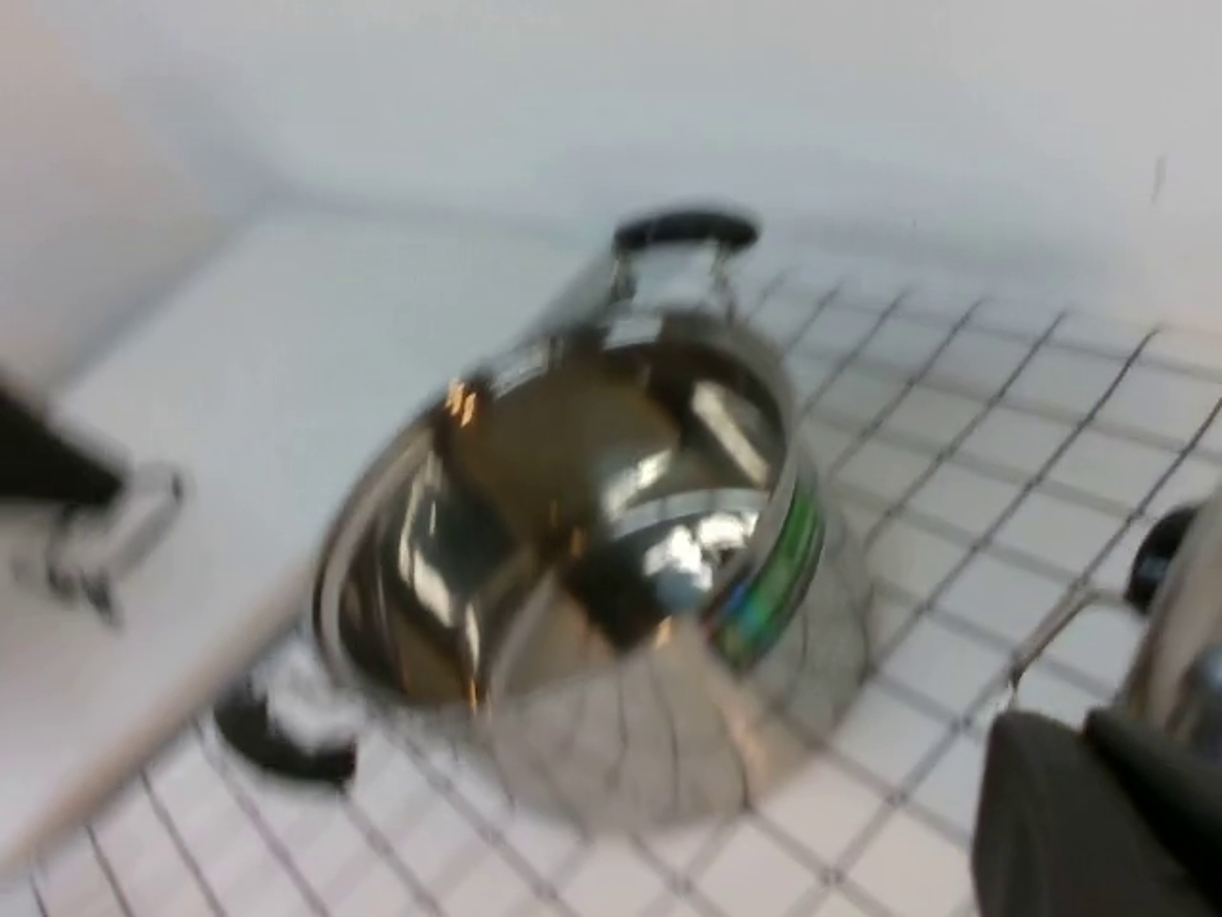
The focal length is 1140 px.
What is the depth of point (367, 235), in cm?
117.8
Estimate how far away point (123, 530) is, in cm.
97.0
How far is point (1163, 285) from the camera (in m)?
0.540
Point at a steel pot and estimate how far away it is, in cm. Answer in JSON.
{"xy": [592, 577], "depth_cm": 61.1}
